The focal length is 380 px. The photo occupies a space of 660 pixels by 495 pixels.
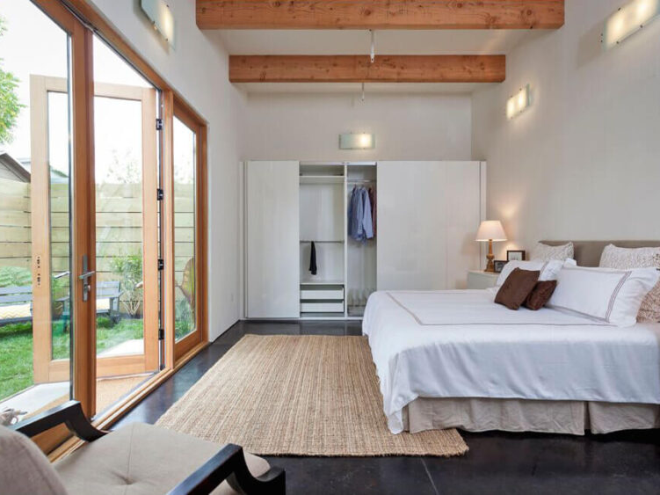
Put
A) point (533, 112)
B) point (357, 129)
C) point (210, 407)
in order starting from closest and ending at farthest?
point (210, 407)
point (533, 112)
point (357, 129)

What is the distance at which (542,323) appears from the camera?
221cm

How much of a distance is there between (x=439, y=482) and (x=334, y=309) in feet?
11.3

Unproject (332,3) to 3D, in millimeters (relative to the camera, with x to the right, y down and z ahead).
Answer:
(23, -2291, 3536)

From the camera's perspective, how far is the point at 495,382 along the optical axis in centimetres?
201

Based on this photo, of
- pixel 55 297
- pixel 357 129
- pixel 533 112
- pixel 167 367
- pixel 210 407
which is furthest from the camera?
pixel 357 129

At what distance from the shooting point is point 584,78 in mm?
3227

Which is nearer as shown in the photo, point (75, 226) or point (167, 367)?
point (75, 226)

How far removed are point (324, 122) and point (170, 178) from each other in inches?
120

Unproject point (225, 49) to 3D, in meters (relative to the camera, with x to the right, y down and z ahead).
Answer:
(-1.25, -2.35, 4.47)

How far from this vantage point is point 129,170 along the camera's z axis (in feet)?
9.15

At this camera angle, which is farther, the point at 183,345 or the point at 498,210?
the point at 498,210

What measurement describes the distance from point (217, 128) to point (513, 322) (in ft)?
11.4

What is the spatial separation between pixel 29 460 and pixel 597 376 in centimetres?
237

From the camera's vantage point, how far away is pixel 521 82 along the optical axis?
4.28 meters

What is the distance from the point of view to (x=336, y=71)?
4658 mm

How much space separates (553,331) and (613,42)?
7.62ft

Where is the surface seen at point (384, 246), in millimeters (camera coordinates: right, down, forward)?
(720, -10, 5010)

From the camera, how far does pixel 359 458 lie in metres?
1.83

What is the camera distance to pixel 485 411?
208cm

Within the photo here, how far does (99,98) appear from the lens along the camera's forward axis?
8.07ft

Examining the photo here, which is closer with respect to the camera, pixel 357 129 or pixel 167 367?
pixel 167 367

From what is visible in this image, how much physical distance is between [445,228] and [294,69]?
2797 mm
